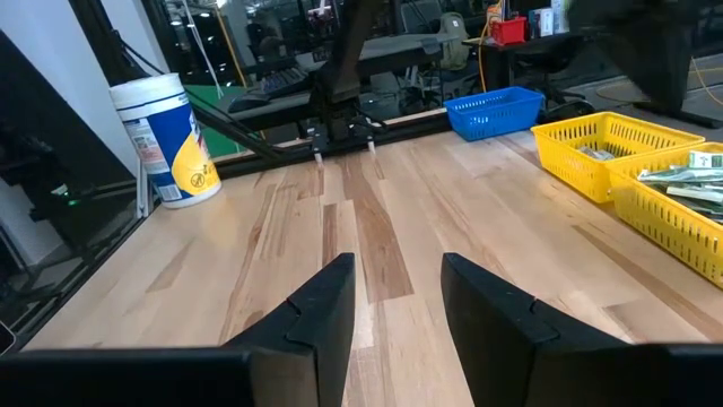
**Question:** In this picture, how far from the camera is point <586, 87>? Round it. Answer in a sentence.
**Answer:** I'd say 142 inches.

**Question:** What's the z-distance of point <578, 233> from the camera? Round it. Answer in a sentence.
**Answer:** Its depth is about 15 inches.

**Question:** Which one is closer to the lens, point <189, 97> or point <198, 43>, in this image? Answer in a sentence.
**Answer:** That's point <189, 97>.

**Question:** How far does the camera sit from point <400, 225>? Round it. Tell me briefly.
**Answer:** Somewhere near 18 inches.

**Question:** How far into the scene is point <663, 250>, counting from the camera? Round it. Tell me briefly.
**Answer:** Around 13 inches.

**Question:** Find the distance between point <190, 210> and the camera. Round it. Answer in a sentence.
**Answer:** It's 25 inches away.

